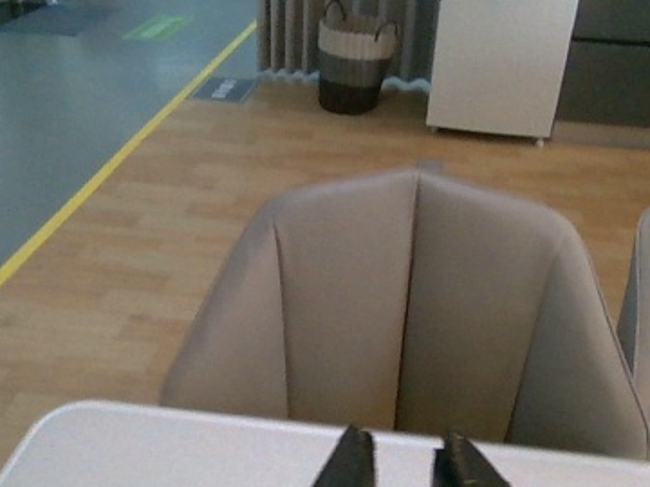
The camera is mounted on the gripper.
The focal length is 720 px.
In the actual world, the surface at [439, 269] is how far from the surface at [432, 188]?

Estimated: 9 centimeters.

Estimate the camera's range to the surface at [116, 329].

About 204 centimeters from the camera.

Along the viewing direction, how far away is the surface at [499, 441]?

Somewhere near 79 centimeters.

